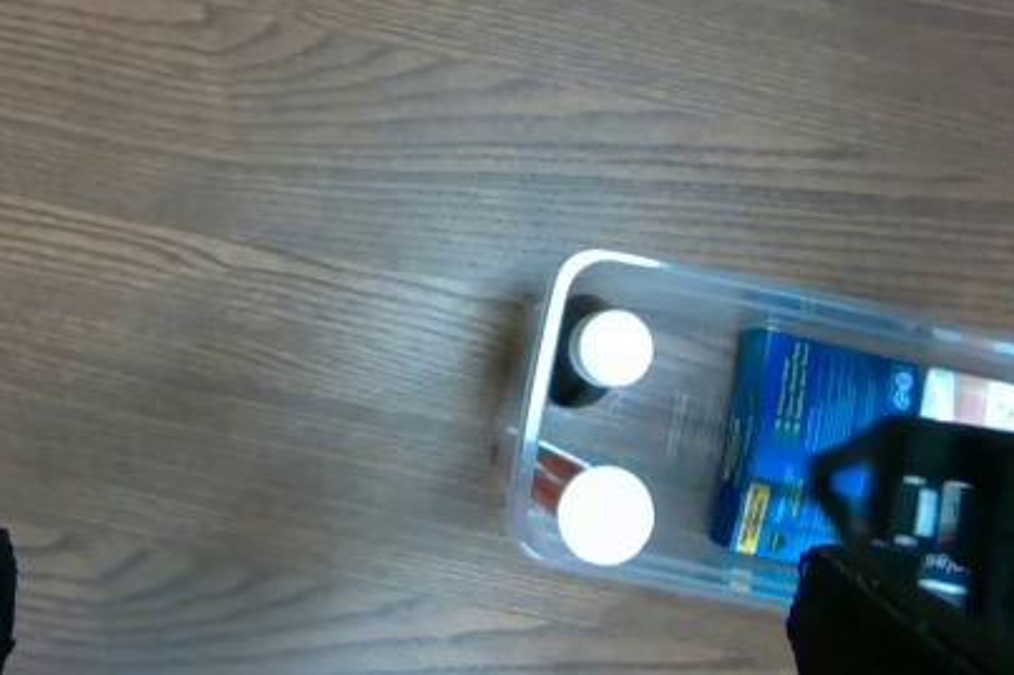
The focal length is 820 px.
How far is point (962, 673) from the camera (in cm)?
6.8
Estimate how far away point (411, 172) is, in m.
0.439
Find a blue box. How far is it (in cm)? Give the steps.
Pixel: (819, 389)
Opposite edges: (791, 560), (834, 345)
Apparent size = √((834 − 791)² + (560 − 345)²) = 219 px
Actual size ≈ 10.9 cm
Depth = focal length × actual size ÷ apparent size = 820 × 10.9 ÷ 219 = 40.8 cm
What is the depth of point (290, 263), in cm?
42.9
